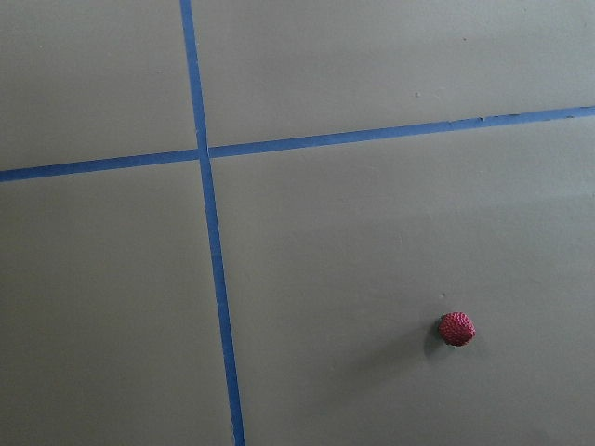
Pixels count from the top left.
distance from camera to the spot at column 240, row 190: 394 mm.
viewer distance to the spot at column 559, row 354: 409 mm.
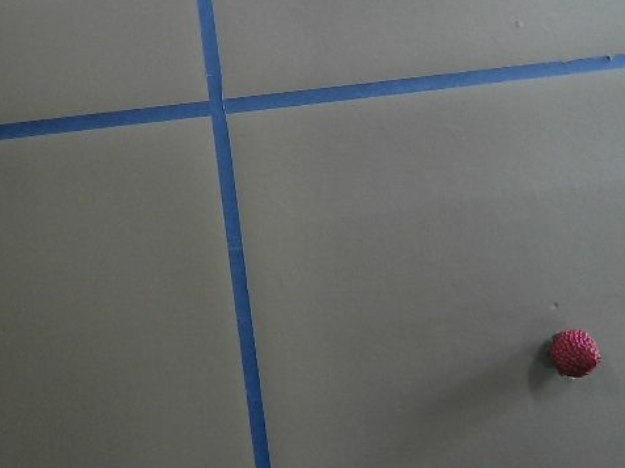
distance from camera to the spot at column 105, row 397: 398 mm.
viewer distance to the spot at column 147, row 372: 398 mm.
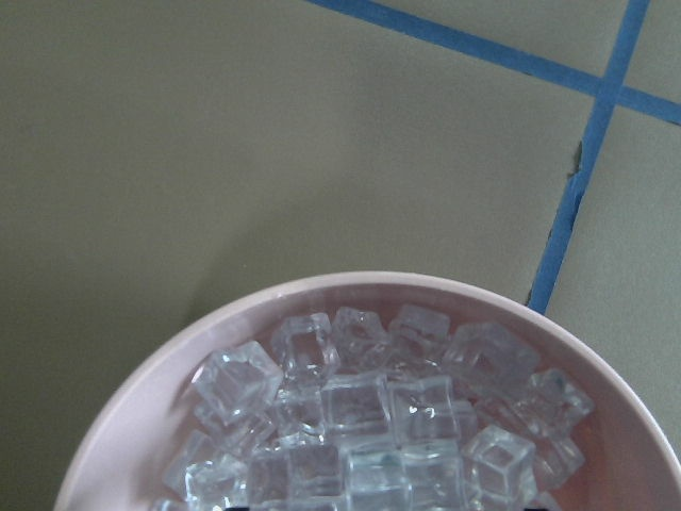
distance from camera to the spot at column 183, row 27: 247 mm.
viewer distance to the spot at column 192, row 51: 247 mm.
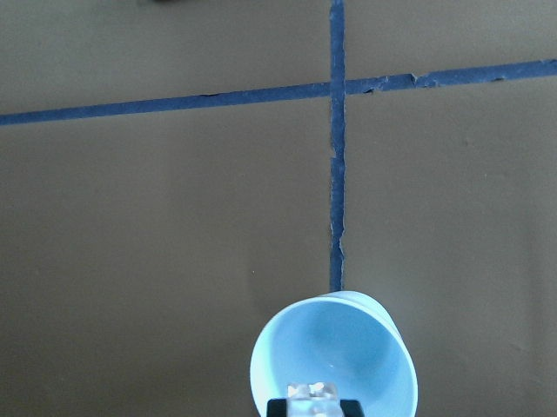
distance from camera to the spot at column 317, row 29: 277 mm.
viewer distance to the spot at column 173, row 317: 302 mm.
